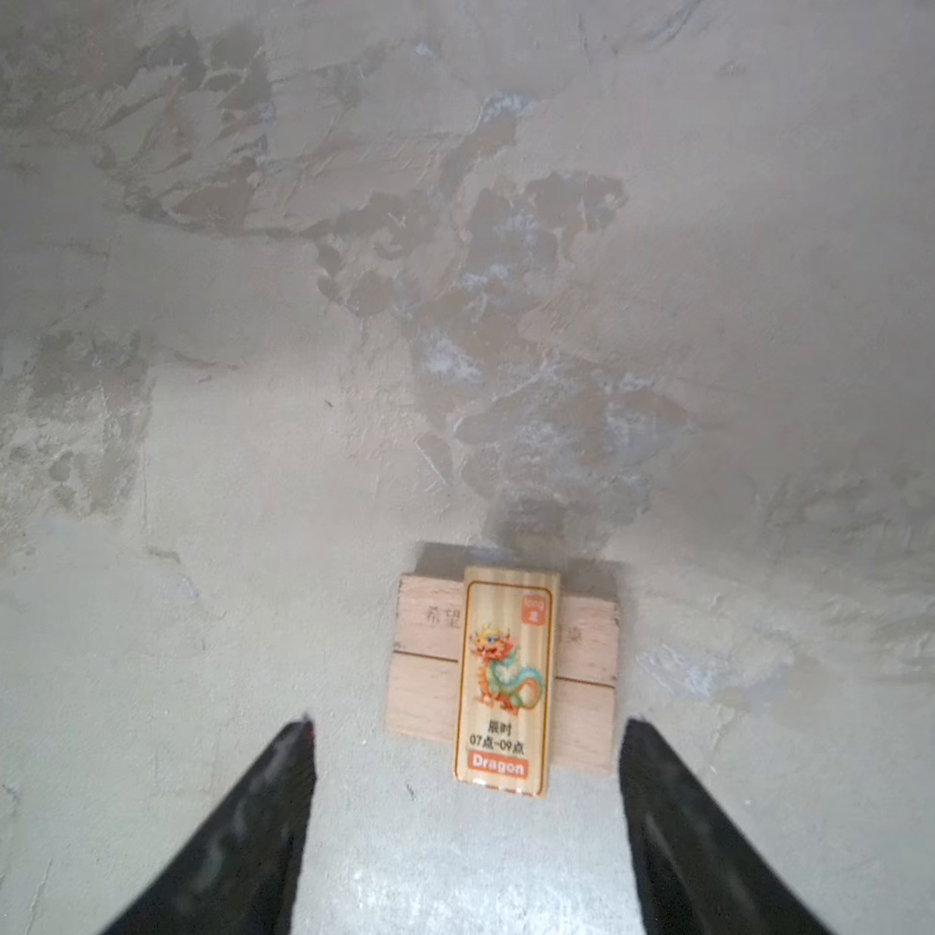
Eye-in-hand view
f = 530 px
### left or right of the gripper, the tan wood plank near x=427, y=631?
left

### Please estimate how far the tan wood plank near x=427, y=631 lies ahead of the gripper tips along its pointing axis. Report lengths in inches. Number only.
3.0

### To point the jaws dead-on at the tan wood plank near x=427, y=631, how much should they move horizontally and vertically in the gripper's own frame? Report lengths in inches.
0.5 left, 1.7 down

